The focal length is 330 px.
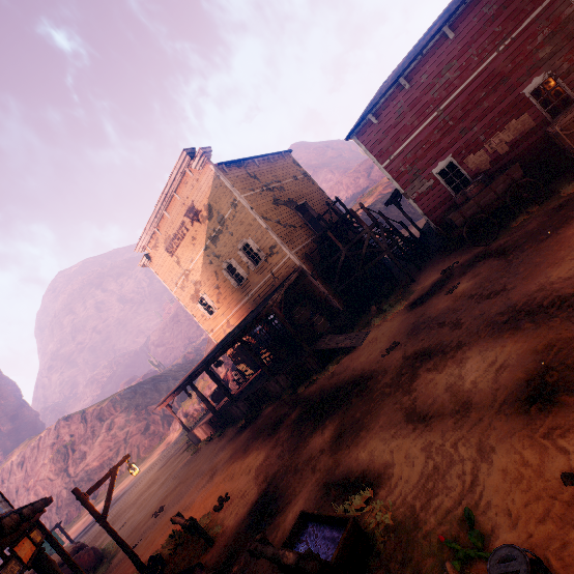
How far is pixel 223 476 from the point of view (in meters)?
12.8

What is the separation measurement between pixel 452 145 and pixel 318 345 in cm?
1015

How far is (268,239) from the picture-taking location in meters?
17.6

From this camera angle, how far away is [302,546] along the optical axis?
5.58 meters

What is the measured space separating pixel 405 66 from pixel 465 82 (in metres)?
2.40

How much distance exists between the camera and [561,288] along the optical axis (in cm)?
633

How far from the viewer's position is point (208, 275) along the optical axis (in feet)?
69.5

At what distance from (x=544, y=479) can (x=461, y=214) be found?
10052 mm

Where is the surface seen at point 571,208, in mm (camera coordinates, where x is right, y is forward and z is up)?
(8020, 8946, 2216)

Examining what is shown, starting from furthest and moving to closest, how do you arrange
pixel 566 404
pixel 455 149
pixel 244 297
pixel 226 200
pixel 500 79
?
pixel 244 297, pixel 226 200, pixel 455 149, pixel 500 79, pixel 566 404

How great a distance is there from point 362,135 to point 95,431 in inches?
2135

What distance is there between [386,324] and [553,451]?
9.22m

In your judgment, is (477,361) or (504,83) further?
(504,83)

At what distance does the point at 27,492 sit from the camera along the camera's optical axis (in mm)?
50664

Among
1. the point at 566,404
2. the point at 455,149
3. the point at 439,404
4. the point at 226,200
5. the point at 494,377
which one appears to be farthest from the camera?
the point at 226,200

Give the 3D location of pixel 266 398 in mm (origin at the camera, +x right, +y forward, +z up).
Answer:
(-996, 17081, -5616)

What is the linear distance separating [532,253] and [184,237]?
58.8 feet

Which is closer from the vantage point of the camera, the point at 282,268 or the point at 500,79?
the point at 500,79

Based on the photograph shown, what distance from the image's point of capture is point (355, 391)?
989 cm

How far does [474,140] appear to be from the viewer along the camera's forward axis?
12.9 m

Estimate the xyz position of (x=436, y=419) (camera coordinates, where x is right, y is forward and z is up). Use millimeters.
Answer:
(2732, 6004, -2392)

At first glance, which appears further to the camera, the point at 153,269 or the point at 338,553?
the point at 153,269

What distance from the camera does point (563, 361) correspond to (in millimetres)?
4838
